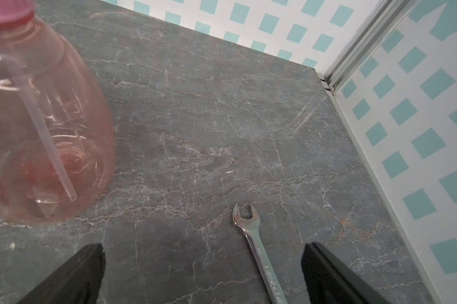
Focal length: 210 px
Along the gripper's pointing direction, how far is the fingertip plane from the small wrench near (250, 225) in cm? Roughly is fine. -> 7 centimeters.
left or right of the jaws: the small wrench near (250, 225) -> Right.
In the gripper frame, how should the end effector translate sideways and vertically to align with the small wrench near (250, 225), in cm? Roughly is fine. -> Right by 4 centimeters / down by 6 centimeters.
